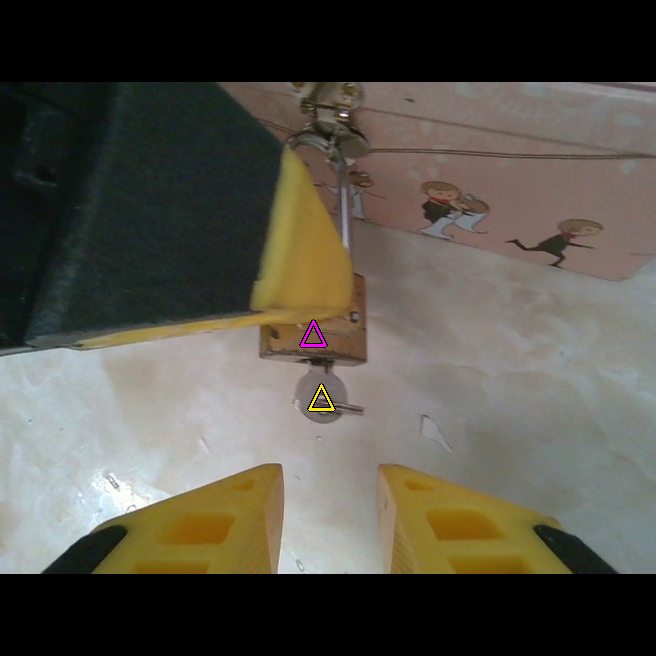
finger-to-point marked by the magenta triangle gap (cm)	4
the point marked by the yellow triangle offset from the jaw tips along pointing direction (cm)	2
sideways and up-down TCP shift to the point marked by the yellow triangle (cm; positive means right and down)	(+0, -1)
